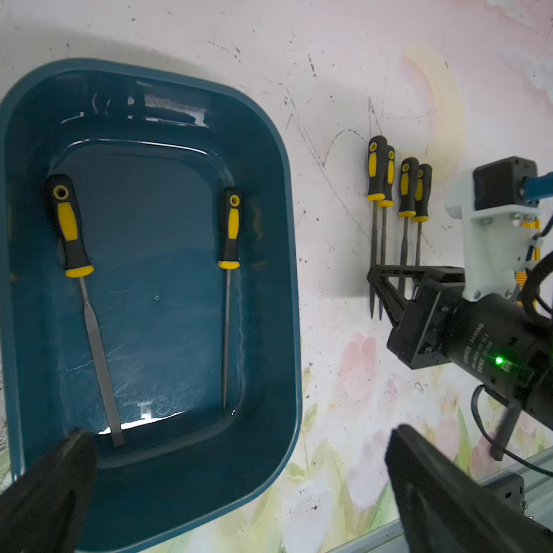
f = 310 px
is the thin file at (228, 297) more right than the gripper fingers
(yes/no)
No
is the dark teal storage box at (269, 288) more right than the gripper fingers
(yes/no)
Yes
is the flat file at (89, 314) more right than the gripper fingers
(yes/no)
No
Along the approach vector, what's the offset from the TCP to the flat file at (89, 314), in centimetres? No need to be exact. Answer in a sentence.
The approach depth from the fingertips to the flat file at (89, 314) is about 11 cm.
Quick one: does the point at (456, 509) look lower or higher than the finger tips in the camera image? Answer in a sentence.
The point at (456, 509) is lower in the camera image.
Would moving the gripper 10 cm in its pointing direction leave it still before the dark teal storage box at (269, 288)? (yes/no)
Yes
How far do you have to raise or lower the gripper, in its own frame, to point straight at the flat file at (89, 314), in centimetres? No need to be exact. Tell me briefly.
Move 3 cm down.
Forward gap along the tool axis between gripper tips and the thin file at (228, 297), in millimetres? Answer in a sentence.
Looking down the gripper's axis, the fingertips are behind the thin file at (228, 297) by 158 mm.
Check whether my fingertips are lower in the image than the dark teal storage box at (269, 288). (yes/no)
Yes.
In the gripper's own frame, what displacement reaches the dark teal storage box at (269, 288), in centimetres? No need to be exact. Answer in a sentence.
Move the gripper 2 cm right, 3 cm down and 14 cm forward.
